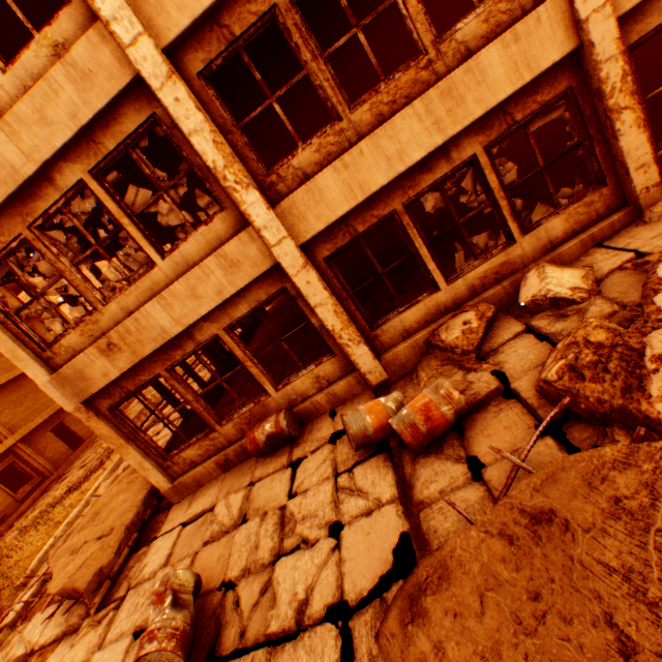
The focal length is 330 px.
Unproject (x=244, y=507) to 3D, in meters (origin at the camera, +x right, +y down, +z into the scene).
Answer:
(-1.39, 2.85, 5.34)

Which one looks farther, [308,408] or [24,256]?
[24,256]

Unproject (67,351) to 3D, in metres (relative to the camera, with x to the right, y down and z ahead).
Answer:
(-4.70, 0.36, 5.91)

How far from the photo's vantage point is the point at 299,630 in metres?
3.25

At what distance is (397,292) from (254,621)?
6.64 meters

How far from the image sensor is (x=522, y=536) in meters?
1.88

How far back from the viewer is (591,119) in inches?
188

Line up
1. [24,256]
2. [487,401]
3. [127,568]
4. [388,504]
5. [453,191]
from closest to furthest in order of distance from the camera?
[388,504]
[487,401]
[127,568]
[24,256]
[453,191]

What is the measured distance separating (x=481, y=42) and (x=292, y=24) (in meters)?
2.53

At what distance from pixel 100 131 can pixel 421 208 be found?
402 inches

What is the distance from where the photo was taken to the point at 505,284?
5488 mm

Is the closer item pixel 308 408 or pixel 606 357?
pixel 606 357

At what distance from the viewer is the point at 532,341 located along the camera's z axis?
4.59m

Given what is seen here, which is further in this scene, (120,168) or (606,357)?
(120,168)

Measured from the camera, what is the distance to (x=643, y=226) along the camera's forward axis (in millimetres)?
4859

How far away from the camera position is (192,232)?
5.30 metres

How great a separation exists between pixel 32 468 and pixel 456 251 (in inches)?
988

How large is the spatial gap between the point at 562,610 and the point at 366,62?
13508 mm

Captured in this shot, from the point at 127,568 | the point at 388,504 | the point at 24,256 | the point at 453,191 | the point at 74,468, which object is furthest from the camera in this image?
the point at 74,468

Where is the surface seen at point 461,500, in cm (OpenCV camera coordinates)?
(137, 178, 347)

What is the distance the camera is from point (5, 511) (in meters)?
17.1

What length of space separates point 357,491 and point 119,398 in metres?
4.86

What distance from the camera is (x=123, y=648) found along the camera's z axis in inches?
173
